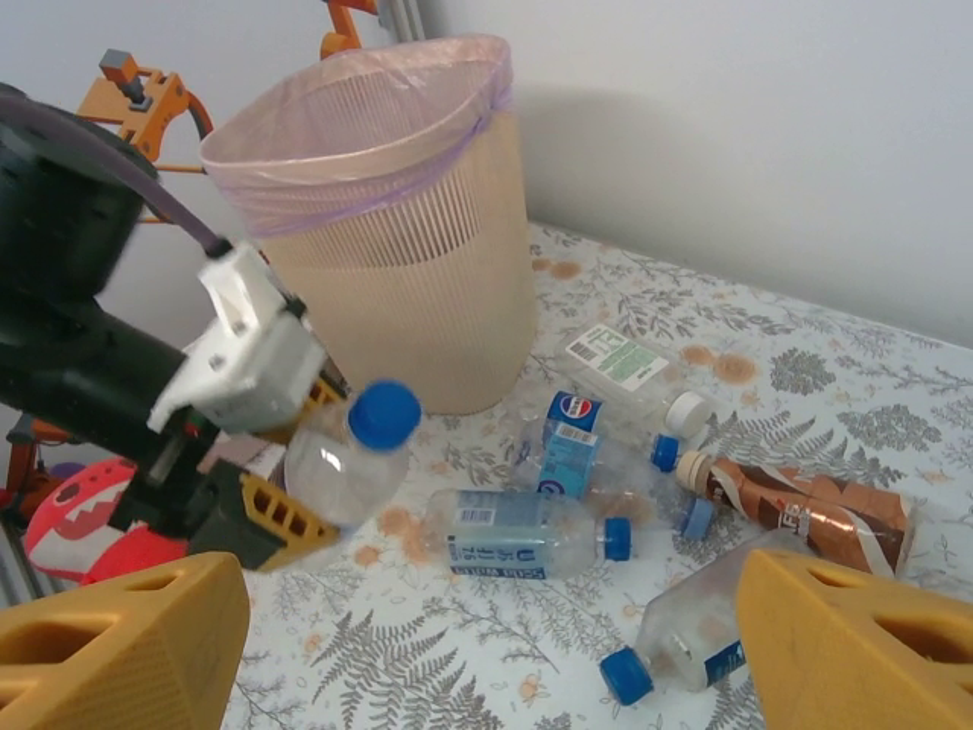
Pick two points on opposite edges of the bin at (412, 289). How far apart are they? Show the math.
Real span: about 37.2 cm
Opposite edges: (323, 58), (525, 360)
Apparent span = sqrt((525 - 323)^2 + (360 - 58)^2) = 363 px
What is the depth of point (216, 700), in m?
0.09
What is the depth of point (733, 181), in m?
0.68
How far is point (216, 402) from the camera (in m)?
0.24
